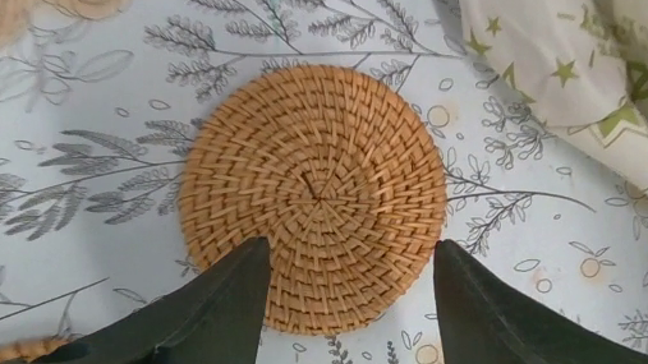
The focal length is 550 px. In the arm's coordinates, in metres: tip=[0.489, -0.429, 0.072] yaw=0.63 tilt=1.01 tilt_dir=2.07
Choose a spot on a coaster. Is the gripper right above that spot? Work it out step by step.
Coaster: pixel (315, 173)
Going straight down, the gripper lands at: (323, 247)
Gap right in the image ≈ -0.004 m
Gap up in the image ≈ 0.027 m
Image right, in the arm's axes = (cos(yaw), sin(yaw)) = (cos(0.63), sin(0.63)) = (0.808, 0.589)
Image up, in the arm's axes = (-sin(yaw), cos(yaw)) = (-0.589, 0.808)
Move = gap right × image right + gap up × image up = -0.004 × (0.808, 0.589) + 0.027 × (-0.589, 0.808) = (-0.019, 0.019) m
Target = tip + move = (0.489, -0.429) + (-0.019, 0.019) = (0.470, -0.410) m
Distance to move = √((-0.019)² + 0.019²) = 0.027 m
Lined up (within 0.02 m)? 0.027 ≥ 0.02, so no
